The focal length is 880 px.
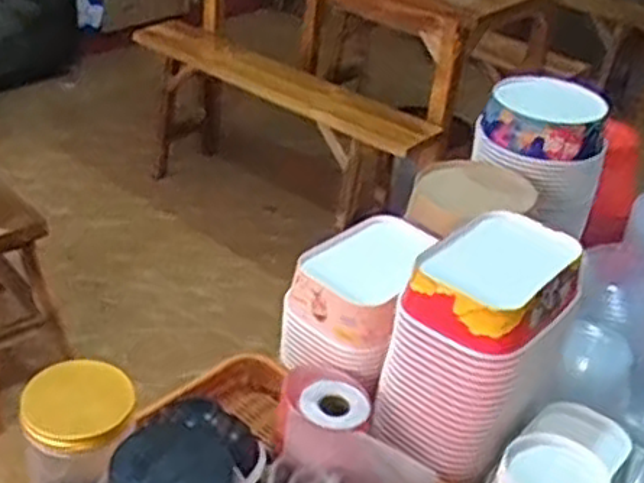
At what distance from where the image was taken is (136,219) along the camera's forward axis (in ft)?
7.148

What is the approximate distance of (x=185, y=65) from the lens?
6.936ft

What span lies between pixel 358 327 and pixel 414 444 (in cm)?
11.6

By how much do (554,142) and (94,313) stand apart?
4.417 ft

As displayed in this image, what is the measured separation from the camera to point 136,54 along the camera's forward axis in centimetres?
268.4

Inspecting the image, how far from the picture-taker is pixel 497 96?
951mm

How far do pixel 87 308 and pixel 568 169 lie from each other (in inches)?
53.30

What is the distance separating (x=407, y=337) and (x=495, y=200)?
0.237 m

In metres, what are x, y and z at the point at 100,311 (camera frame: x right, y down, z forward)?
(-0.510, 0.162, 2.004)

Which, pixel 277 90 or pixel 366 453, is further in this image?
pixel 277 90

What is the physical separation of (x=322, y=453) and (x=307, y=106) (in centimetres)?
132.4

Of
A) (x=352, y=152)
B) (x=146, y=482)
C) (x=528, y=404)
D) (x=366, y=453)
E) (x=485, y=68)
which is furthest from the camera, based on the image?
(x=485, y=68)

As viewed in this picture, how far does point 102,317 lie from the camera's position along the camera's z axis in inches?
78.52

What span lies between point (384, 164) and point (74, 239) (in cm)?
77.4

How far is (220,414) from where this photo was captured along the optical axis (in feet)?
2.572

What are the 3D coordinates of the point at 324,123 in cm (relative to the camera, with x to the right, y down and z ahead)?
(0.6, -26.1, 195.7)

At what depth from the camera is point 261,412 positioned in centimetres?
87.8

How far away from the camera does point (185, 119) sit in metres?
2.444

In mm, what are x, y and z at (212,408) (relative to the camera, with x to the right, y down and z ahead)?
(-98, 149, 780)

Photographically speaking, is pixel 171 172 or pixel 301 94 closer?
pixel 301 94

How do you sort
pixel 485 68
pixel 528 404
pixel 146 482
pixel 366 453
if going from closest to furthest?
pixel 146 482 < pixel 366 453 < pixel 528 404 < pixel 485 68

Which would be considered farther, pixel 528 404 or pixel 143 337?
pixel 143 337

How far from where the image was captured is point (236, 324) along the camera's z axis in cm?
204.7
